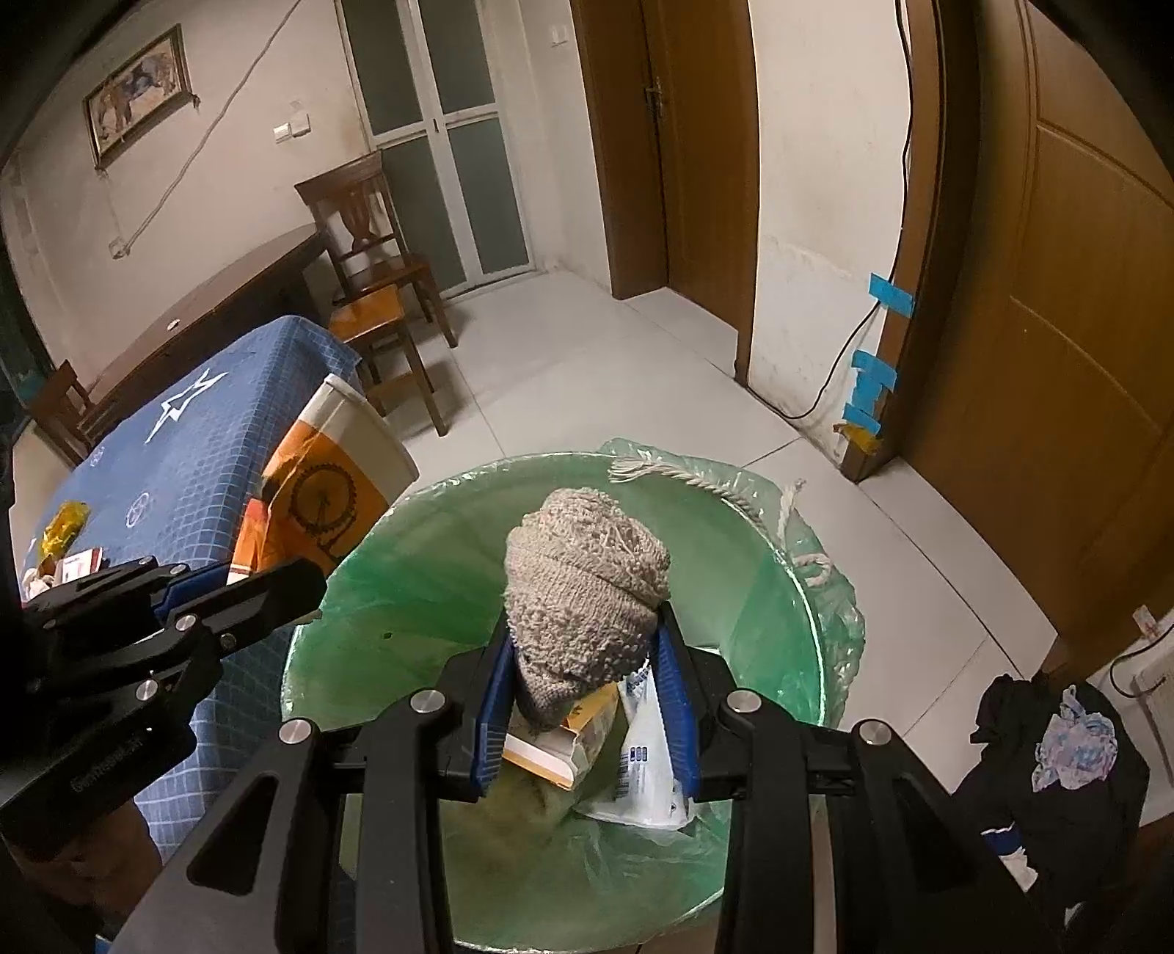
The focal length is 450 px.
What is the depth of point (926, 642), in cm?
79.4
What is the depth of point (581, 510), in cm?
12.2
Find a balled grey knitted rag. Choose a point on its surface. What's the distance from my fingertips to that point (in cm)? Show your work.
Where the fingertips would meet: pixel (589, 623), depth ≈ 12.9 cm
Balled grey knitted rag: pixel (585, 568), depth ≈ 11.0 cm
Ahead = object depth − fingertip depth = 11.0 − 12.9 = -1.9 cm
Right of the fingertips ≈ -0.1 cm
Down from the fingertips ≈ -1.9 cm
Total distance = √(ahead² + right² + down²) = √((-1.9)² + (-0.1)² + (-1.9)²) = 2.7 cm
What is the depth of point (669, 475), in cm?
21.8
